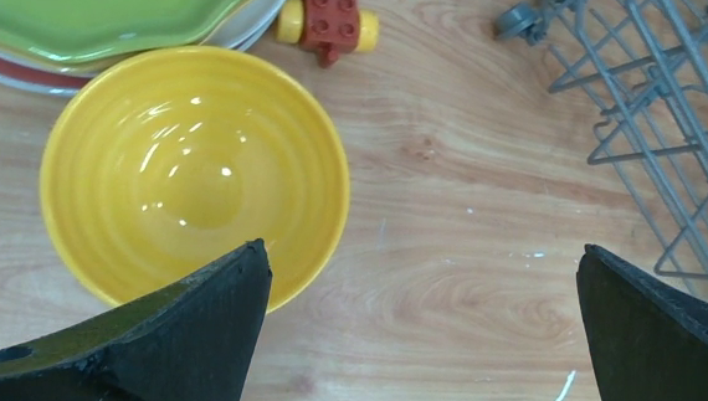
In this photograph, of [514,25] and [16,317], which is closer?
[16,317]

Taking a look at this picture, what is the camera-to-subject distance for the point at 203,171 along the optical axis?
0.874ft

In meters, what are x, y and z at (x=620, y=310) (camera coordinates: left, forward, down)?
(-0.058, 0.111, 0.024)

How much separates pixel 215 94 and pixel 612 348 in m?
0.205

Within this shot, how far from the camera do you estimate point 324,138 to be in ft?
0.879

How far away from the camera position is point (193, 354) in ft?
0.346

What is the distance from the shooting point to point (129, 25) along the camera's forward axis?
248 mm

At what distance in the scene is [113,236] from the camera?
9.55 inches

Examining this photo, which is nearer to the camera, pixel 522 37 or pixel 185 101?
pixel 185 101

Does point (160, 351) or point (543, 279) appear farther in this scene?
point (543, 279)

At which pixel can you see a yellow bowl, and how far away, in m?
(193, 169), 0.264 m

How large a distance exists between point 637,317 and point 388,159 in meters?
0.266

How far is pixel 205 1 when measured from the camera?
0.256 metres

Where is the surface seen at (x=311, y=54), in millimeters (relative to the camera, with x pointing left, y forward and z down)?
(26, 345, -93)

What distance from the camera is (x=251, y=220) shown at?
0.898 feet

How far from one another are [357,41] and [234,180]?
0.118 m

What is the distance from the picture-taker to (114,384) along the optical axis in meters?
0.080

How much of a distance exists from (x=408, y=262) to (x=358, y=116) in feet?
0.337
